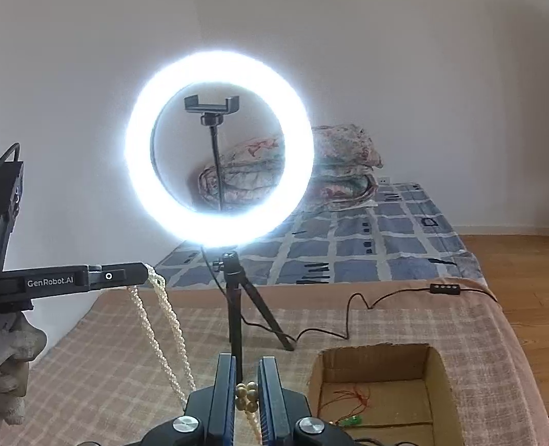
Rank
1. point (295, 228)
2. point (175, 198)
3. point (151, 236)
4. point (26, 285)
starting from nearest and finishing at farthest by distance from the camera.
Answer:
point (26, 285) < point (175, 198) < point (151, 236) < point (295, 228)

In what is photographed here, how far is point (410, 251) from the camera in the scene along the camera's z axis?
32.53 inches

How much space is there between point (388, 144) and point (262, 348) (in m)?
1.389

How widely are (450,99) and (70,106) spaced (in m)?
1.668

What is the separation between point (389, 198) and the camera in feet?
4.389

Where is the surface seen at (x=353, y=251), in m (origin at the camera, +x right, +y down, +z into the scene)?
(0.226, 0.078, 0.882)

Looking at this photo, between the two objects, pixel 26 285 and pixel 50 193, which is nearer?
pixel 26 285

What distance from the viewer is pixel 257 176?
1.279m

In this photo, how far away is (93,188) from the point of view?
0.797 meters

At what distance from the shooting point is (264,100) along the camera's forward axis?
352mm

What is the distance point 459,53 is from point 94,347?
1976mm

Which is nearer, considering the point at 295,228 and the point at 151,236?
the point at 151,236

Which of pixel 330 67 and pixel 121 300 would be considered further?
pixel 330 67

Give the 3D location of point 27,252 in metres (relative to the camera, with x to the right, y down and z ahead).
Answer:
(-0.569, 0.042, 0.567)

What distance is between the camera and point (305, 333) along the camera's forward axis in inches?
21.25

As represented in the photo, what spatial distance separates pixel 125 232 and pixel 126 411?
637mm

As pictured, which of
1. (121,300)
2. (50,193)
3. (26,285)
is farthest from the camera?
(121,300)

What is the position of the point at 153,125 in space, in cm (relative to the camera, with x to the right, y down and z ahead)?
(-16.4, -14.2, 40.4)

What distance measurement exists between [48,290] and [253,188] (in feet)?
3.818

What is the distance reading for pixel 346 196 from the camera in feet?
4.065

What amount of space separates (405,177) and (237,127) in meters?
0.946

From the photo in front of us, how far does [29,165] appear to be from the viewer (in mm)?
590

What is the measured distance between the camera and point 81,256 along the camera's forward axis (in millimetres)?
736
